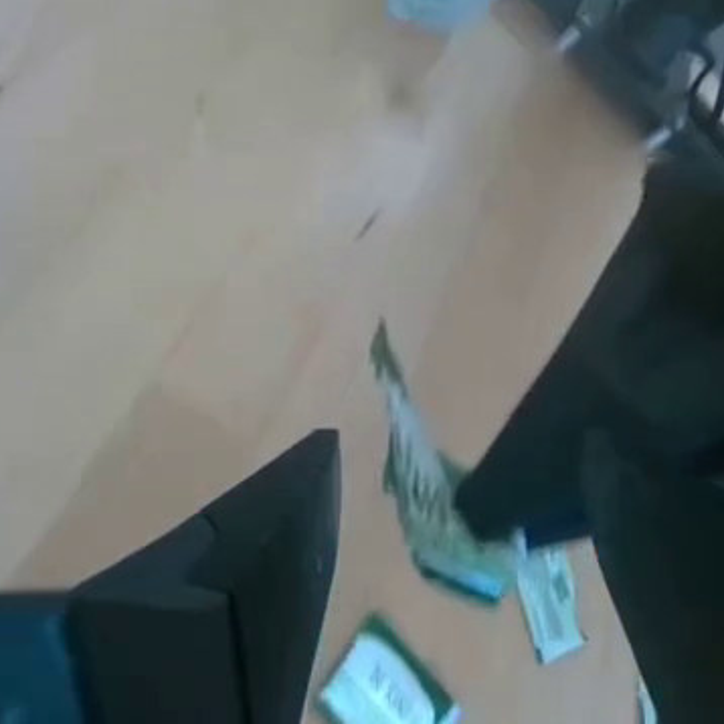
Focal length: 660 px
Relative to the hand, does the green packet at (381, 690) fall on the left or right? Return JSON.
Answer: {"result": "left"}
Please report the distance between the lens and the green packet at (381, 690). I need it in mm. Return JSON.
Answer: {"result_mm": 229}
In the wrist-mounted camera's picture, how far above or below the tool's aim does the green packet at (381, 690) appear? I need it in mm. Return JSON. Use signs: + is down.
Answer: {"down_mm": 134}
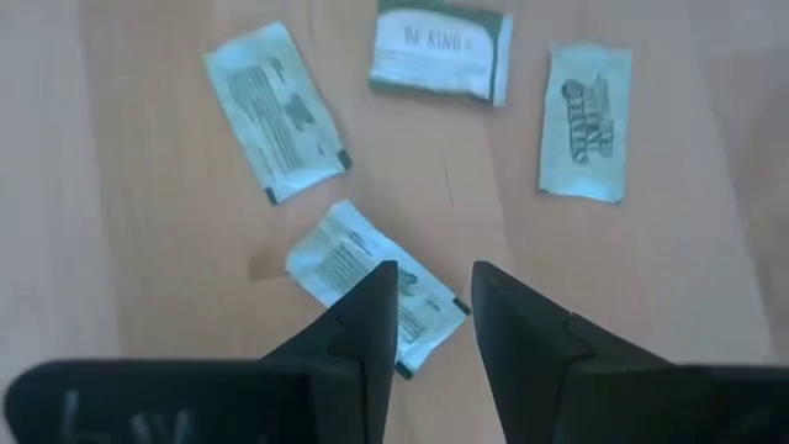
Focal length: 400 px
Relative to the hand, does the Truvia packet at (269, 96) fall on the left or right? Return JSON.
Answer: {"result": "left"}
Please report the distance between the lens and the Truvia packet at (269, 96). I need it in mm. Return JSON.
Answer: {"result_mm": 146}
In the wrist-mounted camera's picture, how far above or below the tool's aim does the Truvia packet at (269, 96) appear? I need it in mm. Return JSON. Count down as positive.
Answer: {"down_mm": -46}
